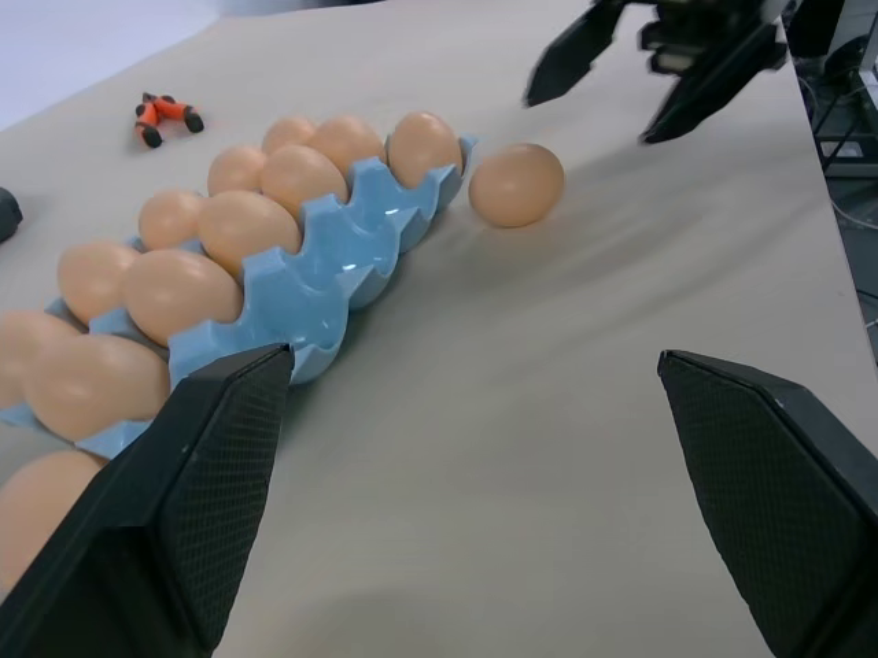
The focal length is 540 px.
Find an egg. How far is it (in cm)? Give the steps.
Location: (516, 185)
Endpoints: (469, 185), (563, 185)
Apparent size = 563 - 469 = 94 px
True size ~ 5.0 cm
Distance from the camera = focal length * true size / apparent size = 540 * 5.0 / 94 = 28.7 cm
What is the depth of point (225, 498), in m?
0.070
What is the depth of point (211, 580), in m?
0.066
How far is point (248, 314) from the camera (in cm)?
21.4
